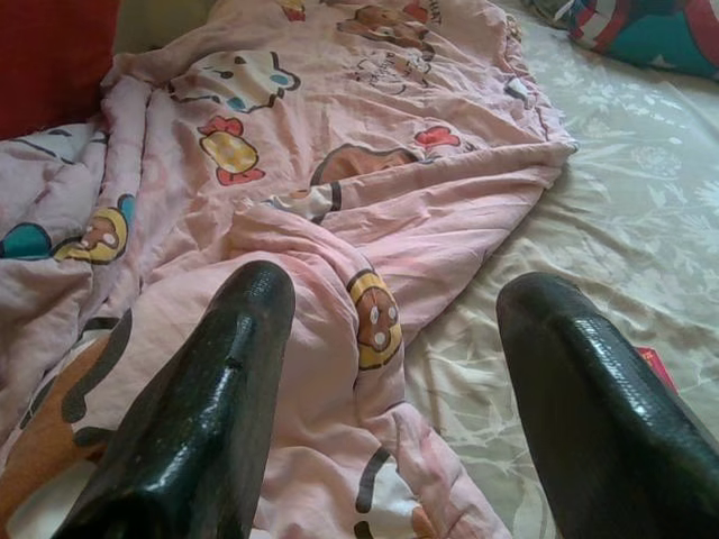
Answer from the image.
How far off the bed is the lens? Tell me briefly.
The camera is at 37.3 centimeters.

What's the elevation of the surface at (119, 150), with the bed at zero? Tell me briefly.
Its height is 6.2 centimeters.

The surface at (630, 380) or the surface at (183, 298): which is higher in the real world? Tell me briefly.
The surface at (630, 380) is higher.

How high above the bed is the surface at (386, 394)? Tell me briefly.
Its height is 2.6 centimeters.

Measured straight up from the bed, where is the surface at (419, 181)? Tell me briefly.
Its height is 3.9 centimeters.

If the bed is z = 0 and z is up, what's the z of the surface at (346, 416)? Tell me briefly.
It's 2.2 centimeters up.

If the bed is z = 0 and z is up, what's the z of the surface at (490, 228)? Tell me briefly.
It's 3.8 centimeters up.

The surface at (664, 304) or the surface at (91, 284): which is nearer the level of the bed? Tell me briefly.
The surface at (664, 304) is lower.

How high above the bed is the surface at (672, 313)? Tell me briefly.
Its height is 0.0 centimeters.

